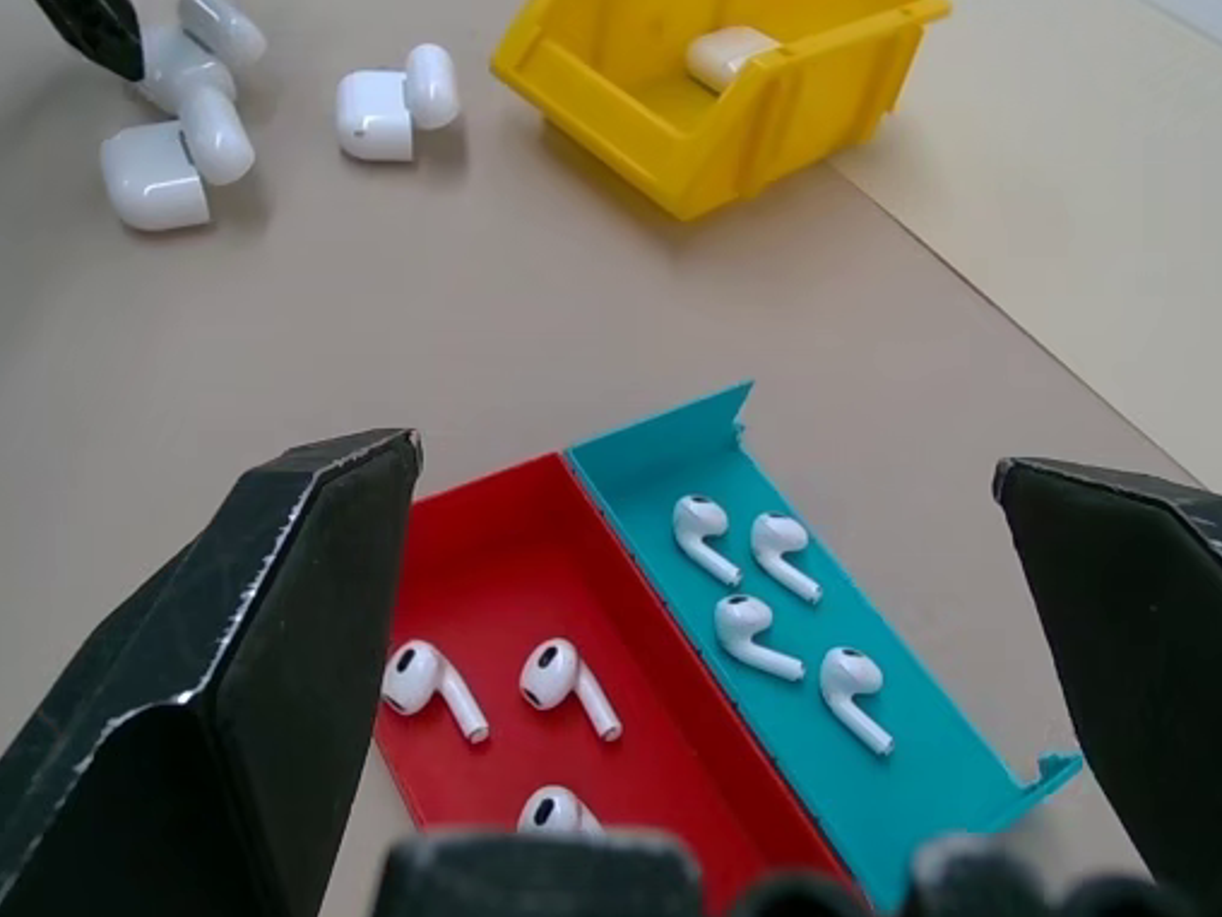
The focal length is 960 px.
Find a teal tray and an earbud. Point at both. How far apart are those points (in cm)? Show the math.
Teal tray: pixel (944, 781), depth ≈ 25.1 cm
Earbud: pixel (742, 614), depth ≈ 26.3 cm
Offset in the image plane ≈ 6.7 cm
Depth offset = 26.3 - 25.1 = 1.2 cm
Total distance = sqrt(offset in the image plane^2 + depth offset^2) = sqrt(6.7^2 + 1.2^2) = 6.8 cm
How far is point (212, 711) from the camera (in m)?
0.056
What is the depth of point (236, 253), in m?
0.344
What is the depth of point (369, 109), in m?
0.387
